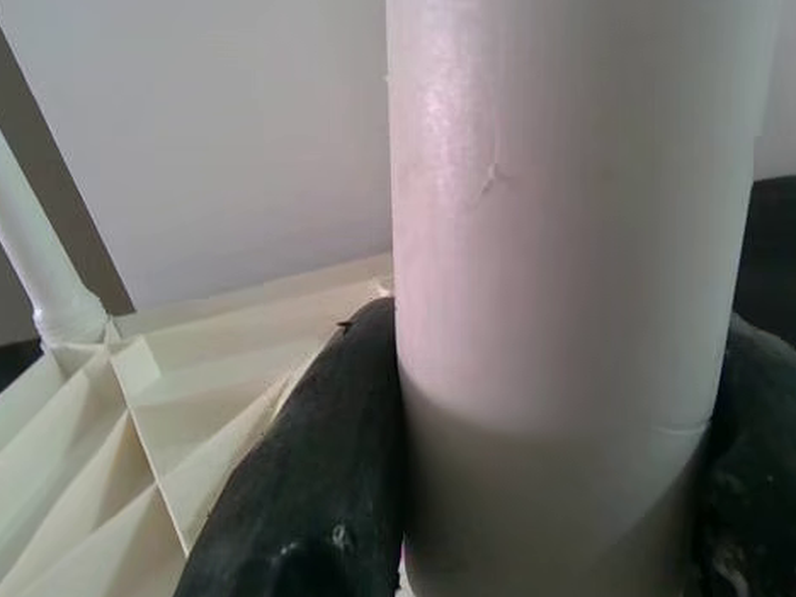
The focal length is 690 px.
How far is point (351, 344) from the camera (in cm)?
7.5
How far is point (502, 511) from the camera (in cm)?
6.7
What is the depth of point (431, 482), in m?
0.071
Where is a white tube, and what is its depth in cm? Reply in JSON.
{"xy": [580, 9], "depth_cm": 5.4}
